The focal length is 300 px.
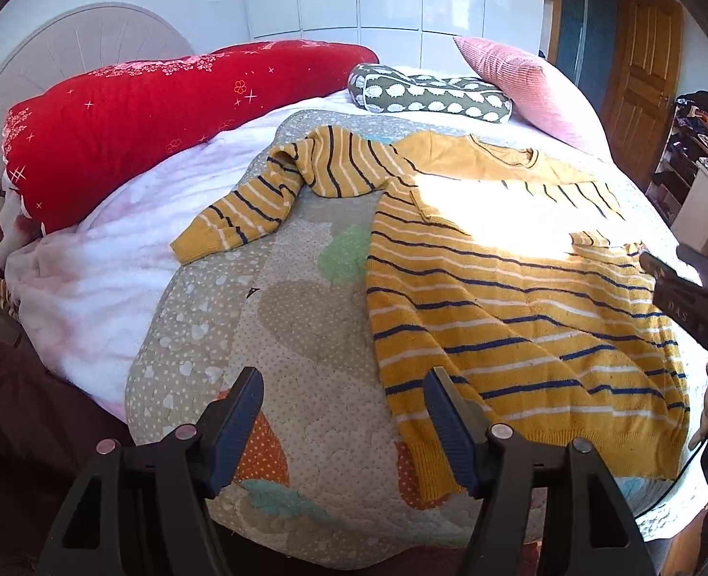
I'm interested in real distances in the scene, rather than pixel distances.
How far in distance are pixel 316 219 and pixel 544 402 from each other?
0.963 ft

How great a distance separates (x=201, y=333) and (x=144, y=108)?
47.8cm

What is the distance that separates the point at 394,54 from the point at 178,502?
2330 mm

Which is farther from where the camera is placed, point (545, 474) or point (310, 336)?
point (310, 336)

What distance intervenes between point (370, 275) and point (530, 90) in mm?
585

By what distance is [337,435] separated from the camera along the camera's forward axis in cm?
18.0

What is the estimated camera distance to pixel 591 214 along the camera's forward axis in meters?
0.351

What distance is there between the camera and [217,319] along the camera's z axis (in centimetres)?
23.4

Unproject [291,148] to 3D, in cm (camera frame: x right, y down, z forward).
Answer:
(-7.2, -16.3, 31.4)

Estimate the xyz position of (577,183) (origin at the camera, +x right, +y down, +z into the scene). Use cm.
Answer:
(38.7, -18.1, 38.0)

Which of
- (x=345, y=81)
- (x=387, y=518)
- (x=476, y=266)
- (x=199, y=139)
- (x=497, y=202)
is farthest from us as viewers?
(x=345, y=81)

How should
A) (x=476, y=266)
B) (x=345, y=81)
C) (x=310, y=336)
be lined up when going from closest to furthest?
1. (x=310, y=336)
2. (x=476, y=266)
3. (x=345, y=81)

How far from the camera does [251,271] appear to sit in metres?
0.272

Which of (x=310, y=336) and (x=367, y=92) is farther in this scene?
(x=367, y=92)

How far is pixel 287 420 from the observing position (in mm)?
185

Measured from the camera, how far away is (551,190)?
1.253 feet

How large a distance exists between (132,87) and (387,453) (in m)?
0.677

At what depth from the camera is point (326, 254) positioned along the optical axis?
29.7cm

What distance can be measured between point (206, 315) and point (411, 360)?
17.6cm

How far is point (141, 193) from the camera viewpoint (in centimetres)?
41.4

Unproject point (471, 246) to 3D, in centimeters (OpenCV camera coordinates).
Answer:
(12.4, -4.4, 29.4)

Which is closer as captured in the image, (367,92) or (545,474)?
(545,474)

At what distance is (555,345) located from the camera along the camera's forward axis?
20.4 cm
